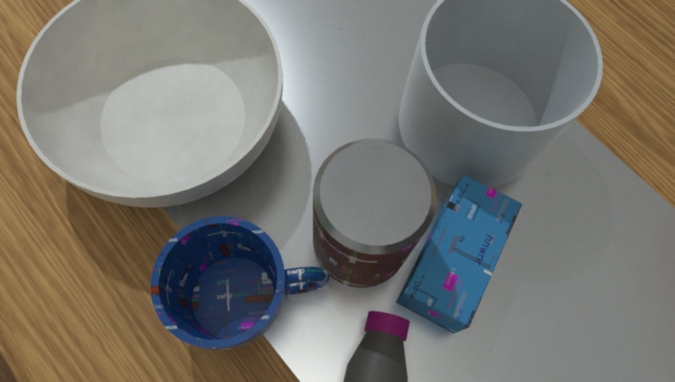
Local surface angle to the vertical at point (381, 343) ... 69 deg
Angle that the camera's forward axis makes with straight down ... 21 deg
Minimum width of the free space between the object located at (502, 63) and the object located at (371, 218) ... 1.7 inches
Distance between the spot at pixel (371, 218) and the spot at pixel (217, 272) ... 5.9 inches
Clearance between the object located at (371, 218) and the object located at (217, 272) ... 0.2 inches
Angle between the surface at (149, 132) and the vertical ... 90 deg
